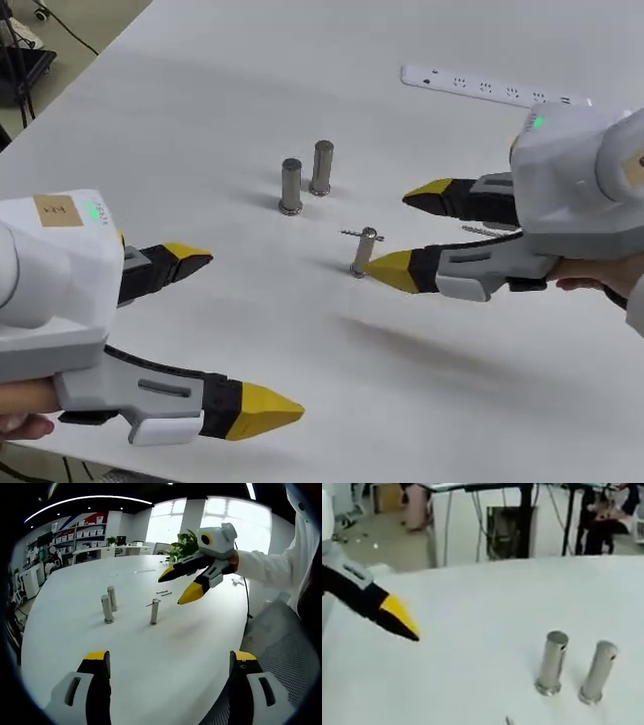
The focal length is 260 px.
- proximity winner the surface at 623,485 vs the surface at 561,693: surface at 561,693
- the surface at 633,571 z distance from camera (centimetres): 52.7
- the surface at 550,653 range from camera (centimetres): 22.4
- depth difference (the surface at 500,607 farther than the surface at 522,657) (centimetres): 9.4
- the surface at 592,587 z-depth (centimetres): 44.7
- the surface at 592,587 / the surface at 522,657 distance (centimetres): 23.5
- d(the surface at 550,653, the surface at 623,485) (centimetres): 222.4
